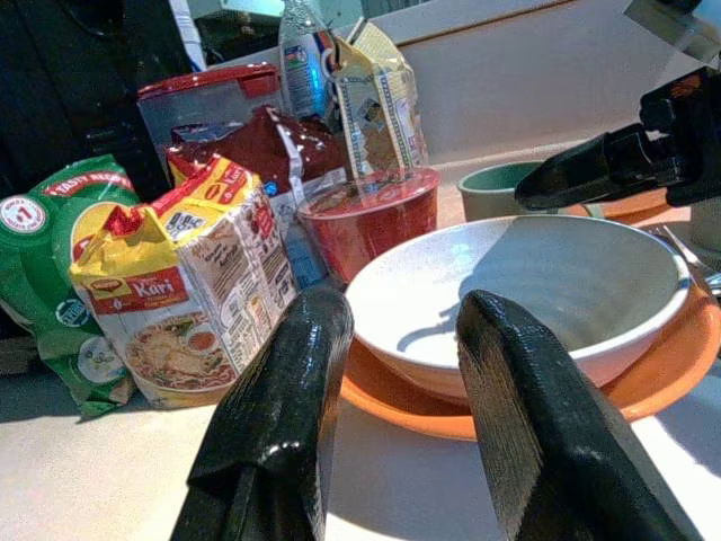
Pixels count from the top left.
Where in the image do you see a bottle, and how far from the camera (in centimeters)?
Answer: (297, 56), 53 centimetres
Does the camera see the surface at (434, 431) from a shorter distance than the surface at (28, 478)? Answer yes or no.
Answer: Yes
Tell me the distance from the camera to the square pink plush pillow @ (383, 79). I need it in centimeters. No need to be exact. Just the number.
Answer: Not in view
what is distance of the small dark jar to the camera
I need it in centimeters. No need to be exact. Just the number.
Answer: No small dark jar in view
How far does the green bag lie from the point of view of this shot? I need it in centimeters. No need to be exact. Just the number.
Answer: 29
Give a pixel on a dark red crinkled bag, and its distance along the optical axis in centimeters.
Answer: (254, 141), 42 centimetres
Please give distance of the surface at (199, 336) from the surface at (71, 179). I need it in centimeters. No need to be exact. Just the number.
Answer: 17
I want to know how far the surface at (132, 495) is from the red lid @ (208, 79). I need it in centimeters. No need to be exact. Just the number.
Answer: 37
